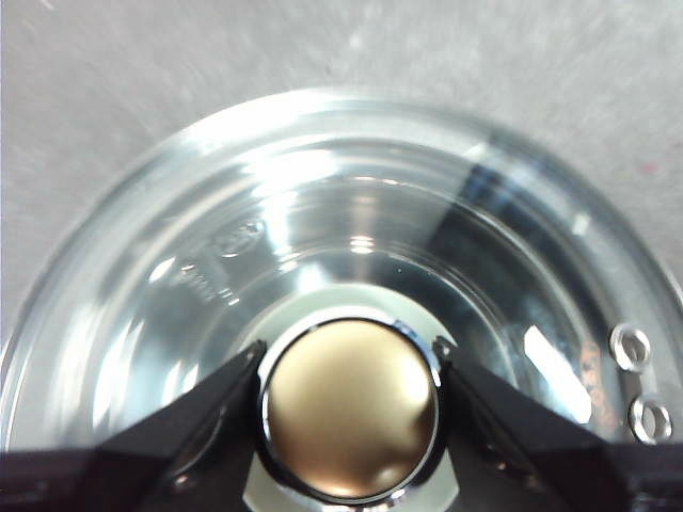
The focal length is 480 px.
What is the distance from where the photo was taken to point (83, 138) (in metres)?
0.415

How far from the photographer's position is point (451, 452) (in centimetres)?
11.1

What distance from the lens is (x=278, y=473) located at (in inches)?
4.04

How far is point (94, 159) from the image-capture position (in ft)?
1.333

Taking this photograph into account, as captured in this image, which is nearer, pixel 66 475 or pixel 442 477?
pixel 66 475

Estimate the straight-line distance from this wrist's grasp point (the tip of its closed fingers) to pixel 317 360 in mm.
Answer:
26

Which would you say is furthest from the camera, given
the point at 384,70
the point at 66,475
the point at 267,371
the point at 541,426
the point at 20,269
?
the point at 384,70

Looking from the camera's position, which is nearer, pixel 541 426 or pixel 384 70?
pixel 541 426

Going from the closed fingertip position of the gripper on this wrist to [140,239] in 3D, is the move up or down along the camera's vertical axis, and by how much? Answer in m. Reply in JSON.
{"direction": "up", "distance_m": 0.033}

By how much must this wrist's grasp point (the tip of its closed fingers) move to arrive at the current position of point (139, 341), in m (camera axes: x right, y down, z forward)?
(-0.080, 0.006, 0.052)

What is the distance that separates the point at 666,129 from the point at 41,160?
530 millimetres

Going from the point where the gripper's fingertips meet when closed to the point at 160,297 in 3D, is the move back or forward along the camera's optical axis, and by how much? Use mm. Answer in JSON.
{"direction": "forward", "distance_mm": 57}

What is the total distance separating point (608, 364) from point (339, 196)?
0.411 feet

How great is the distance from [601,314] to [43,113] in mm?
459

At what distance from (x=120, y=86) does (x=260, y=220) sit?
0.316 meters

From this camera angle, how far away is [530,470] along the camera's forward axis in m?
0.076

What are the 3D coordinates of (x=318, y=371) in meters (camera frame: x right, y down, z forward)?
(-0.007, 0.025, 0.107)

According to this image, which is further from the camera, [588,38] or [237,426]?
[588,38]

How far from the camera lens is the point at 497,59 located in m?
0.444

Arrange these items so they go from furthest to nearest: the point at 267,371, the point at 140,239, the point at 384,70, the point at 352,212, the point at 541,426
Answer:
the point at 384,70 > the point at 352,212 > the point at 140,239 > the point at 267,371 > the point at 541,426

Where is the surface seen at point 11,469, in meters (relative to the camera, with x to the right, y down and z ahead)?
(-0.039, 0.024, 0.055)

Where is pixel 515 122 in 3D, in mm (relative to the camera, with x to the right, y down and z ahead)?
(144, -116, 420)

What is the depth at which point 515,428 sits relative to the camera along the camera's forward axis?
0.276ft

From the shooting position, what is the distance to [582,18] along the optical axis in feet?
1.517

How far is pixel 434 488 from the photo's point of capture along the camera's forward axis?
11.7cm

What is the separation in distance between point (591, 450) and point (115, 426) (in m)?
0.165

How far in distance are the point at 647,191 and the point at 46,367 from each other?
423 mm
